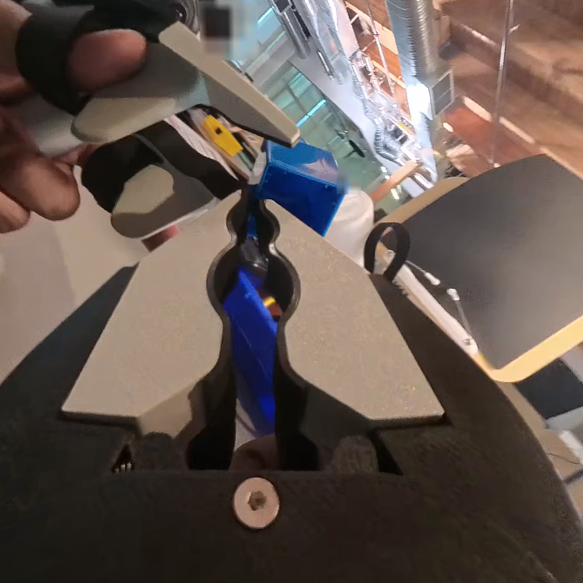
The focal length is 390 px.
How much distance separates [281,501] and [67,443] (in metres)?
0.034

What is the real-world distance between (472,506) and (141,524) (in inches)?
1.77

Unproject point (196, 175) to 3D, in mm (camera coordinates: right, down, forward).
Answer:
(-49, -59, 184)

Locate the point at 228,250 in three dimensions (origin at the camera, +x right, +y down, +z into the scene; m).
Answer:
(-0.017, -0.012, 0.101)

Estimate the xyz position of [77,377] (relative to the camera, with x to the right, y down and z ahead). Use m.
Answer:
(-0.039, 0.015, 0.069)

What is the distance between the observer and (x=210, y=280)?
0.092m

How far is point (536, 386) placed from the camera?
1.815m

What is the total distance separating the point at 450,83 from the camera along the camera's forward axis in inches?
168.16

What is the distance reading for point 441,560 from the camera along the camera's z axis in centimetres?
5.3

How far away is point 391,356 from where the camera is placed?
8.0 cm

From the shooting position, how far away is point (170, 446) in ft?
0.203

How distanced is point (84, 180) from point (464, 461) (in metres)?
0.192

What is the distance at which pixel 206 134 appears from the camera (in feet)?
8.293

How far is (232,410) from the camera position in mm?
269

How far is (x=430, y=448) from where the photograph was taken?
0.221 feet
